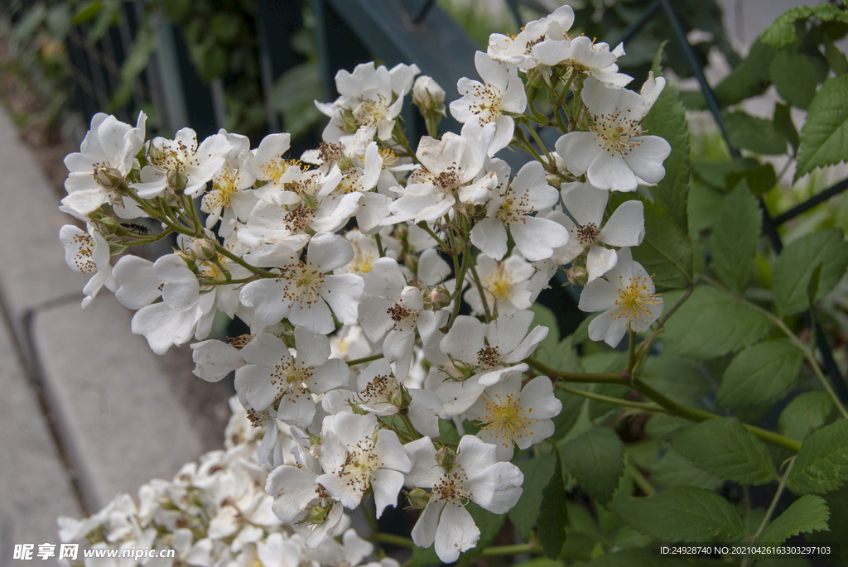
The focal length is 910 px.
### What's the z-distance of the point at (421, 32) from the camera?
About 42.1 cm

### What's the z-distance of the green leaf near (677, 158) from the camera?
About 28.8 cm

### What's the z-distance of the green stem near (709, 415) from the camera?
About 30.6 cm

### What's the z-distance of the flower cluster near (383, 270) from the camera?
About 25.5 cm

